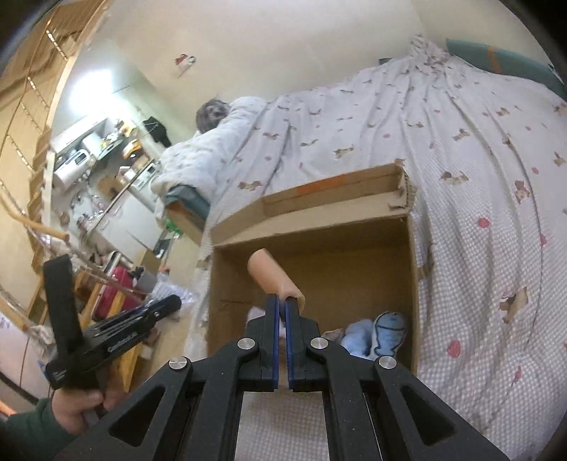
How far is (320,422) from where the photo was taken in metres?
0.220

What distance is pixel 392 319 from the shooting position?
221 millimetres

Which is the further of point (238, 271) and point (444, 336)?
point (238, 271)

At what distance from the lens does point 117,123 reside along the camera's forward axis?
207.4cm

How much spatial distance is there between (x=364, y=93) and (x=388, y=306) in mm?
1030

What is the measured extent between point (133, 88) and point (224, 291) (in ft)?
12.856

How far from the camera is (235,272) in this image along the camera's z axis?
0.367 metres

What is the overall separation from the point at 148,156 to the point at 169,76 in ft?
5.756

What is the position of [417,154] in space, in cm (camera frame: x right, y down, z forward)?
(32.5, -22.0, 41.7)

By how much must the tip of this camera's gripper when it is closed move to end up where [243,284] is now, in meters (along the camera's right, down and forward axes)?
(-0.070, 0.032, 0.251)

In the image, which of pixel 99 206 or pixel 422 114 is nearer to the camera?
pixel 422 114

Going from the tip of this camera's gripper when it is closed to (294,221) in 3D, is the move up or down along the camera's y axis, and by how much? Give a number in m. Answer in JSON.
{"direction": "up", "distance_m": 0.072}

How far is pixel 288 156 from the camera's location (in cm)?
76.7

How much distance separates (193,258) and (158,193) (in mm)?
1185

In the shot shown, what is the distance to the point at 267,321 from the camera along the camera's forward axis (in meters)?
0.093

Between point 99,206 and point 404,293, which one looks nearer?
point 404,293

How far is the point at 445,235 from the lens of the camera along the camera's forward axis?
10.82 inches

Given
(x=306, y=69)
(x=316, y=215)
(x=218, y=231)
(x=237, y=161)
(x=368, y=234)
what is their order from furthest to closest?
(x=306, y=69) → (x=237, y=161) → (x=218, y=231) → (x=316, y=215) → (x=368, y=234)

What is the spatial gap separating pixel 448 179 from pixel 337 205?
241 millimetres

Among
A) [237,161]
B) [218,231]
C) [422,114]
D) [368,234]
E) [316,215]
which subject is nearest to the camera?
[368,234]

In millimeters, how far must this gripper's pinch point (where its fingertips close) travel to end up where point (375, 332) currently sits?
155

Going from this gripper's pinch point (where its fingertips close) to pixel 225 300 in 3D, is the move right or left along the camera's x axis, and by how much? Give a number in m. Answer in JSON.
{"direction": "left", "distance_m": 0.093}

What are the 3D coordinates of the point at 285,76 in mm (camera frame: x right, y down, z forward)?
(27, -1237, 1236)

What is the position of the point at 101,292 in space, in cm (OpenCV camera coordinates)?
(-167.1, 42.9, 146.9)

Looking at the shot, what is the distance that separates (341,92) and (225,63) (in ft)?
3.198

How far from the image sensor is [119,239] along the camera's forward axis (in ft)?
6.702

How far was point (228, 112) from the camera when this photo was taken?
41.96 inches
